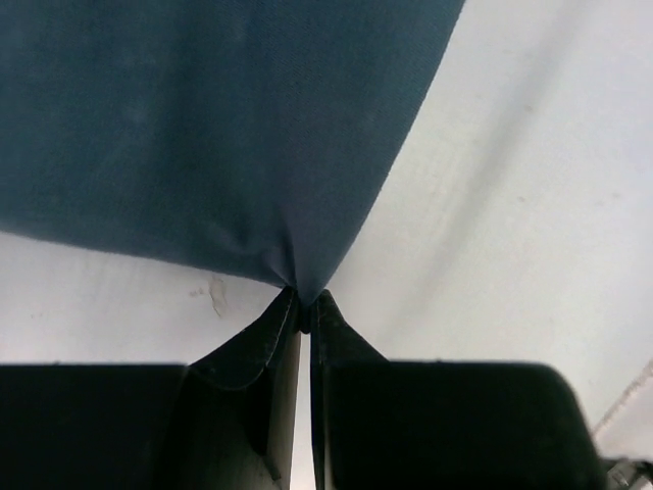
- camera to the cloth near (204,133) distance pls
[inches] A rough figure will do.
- 5 inches
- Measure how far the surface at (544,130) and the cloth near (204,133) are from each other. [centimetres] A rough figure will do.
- 14 centimetres
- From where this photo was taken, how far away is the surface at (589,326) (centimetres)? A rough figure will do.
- 23 centimetres
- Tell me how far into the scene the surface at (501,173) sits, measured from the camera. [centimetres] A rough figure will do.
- 17 centimetres
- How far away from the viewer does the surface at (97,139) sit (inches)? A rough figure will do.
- 5 inches
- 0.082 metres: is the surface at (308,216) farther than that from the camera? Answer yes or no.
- yes
